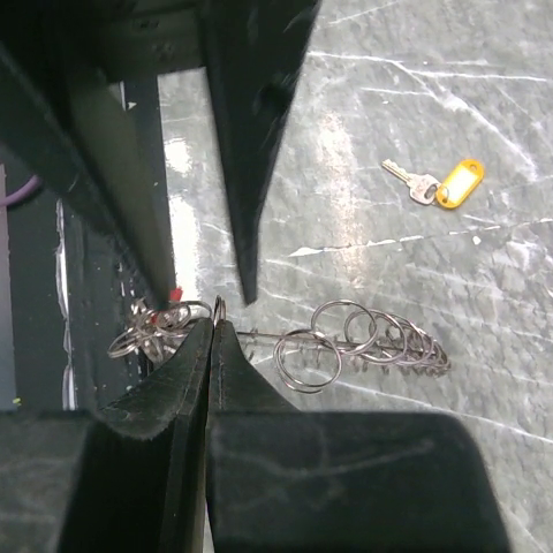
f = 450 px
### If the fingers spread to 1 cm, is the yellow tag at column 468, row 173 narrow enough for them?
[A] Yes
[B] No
B

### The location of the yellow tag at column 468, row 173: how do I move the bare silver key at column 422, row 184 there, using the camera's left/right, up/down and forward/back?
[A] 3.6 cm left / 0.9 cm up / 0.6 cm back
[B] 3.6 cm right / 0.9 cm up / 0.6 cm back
B

